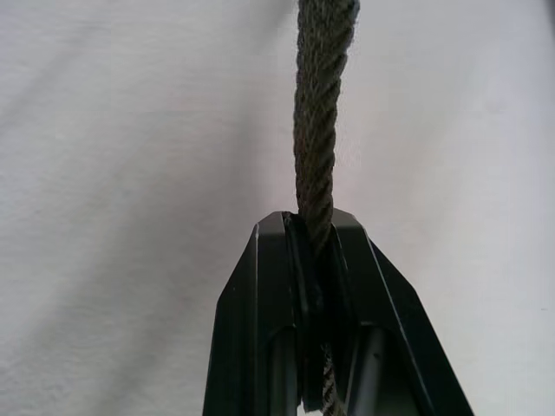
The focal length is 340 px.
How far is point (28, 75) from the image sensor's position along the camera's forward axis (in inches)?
4.80

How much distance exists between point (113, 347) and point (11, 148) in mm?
77

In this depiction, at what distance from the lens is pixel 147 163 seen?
0.392ft

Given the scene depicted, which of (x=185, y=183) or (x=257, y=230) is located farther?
(x=185, y=183)

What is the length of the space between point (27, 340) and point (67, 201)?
0.045 metres

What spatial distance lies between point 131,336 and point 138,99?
83 mm

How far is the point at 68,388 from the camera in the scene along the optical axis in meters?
0.100

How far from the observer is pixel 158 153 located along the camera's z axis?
12.1 centimetres

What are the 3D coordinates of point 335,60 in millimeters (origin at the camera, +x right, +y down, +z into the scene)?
(11, -29, 67)

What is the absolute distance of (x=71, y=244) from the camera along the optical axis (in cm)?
11.0

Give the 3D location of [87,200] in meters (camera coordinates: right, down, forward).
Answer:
(-0.066, -0.001, 0.114)

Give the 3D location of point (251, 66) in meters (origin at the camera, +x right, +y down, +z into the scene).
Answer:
(-0.010, -0.053, 0.129)

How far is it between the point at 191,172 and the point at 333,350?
81 mm

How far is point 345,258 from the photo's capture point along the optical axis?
2.49 inches

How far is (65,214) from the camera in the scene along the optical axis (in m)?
0.113

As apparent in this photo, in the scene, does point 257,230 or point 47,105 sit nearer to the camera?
point 257,230

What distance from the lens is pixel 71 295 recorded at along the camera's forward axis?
0.350ft

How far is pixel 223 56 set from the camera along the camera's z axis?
130mm

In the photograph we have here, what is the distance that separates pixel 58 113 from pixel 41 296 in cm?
6.4

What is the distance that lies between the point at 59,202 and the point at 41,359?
50 mm

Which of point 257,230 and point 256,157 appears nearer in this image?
point 257,230
